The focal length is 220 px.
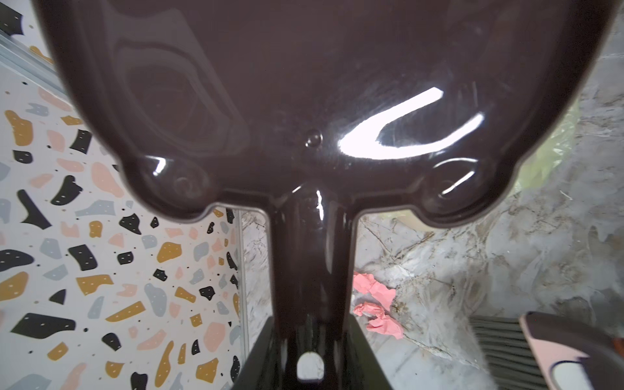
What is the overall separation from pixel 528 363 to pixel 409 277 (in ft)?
0.568

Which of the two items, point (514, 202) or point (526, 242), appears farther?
point (514, 202)

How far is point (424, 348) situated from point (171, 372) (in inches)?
17.55

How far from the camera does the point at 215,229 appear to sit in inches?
25.24

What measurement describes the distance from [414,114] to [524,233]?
15.48 inches

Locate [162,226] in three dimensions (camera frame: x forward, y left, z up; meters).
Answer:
(0.508, 0.338, -0.043)

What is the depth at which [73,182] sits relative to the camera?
1.299 feet

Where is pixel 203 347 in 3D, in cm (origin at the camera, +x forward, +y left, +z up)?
(47.1, 22.7, -28.5)

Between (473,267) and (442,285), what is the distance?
0.052 meters

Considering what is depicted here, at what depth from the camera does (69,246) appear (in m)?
0.357

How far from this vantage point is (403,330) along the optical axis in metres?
0.356

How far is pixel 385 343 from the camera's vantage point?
0.361 m

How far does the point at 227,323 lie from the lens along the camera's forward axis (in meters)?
0.544

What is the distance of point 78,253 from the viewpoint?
1.189ft

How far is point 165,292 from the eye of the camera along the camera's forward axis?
1.490 feet

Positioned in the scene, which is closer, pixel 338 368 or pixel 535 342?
pixel 338 368

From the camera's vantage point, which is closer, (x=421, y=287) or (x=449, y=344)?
(x=449, y=344)

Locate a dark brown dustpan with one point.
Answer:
[304, 84]
